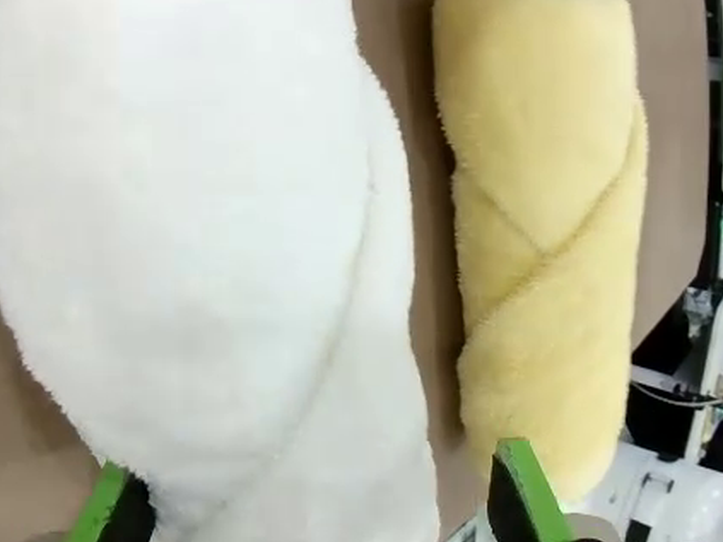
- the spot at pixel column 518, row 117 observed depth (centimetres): 19.7
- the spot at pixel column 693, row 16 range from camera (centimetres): 53.8
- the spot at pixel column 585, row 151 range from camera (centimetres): 19.9
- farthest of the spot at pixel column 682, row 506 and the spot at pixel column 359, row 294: spot at pixel column 682, row 506
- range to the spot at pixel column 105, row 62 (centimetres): 8.1
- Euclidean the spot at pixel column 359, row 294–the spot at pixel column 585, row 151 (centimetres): 11.9
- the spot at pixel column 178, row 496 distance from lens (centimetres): 12.0
